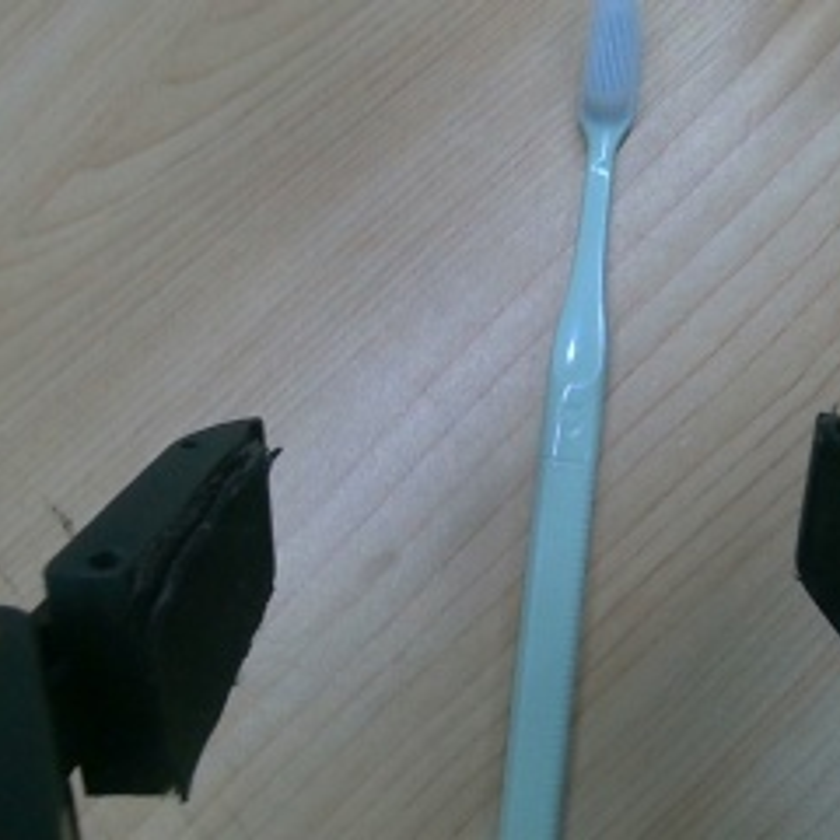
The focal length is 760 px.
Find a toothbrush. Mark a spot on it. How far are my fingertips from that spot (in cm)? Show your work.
Where the fingertips would meet: pixel (527, 463), depth ≈ 11.2 cm
Toothbrush: pixel (565, 474), depth ≈ 16.4 cm
Forward = object depth − fingertip depth = 16.4 − 11.2 = 5.2 cm
Right of the fingertips ≈ 1.3 cm
Down from the fingertips ≈ 0.5 cm
Distance = √(forward² + right² + down²) = √(5.2² + 1.3² + 0.5²) = 5.4 cm
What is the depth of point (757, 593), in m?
0.161
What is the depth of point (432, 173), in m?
0.177
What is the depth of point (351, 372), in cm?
17.7
